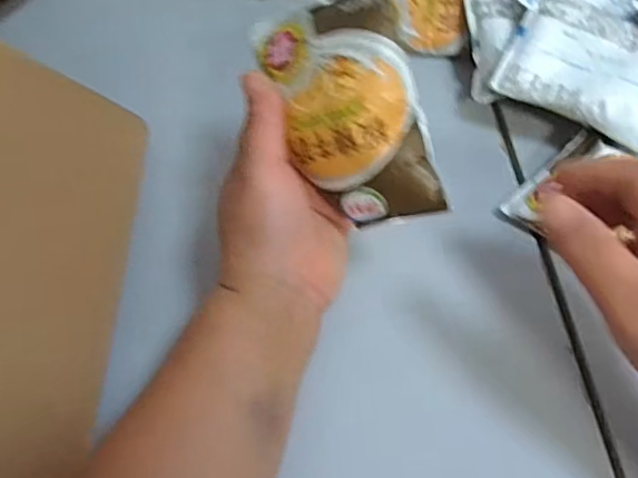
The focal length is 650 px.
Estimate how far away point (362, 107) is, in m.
0.347
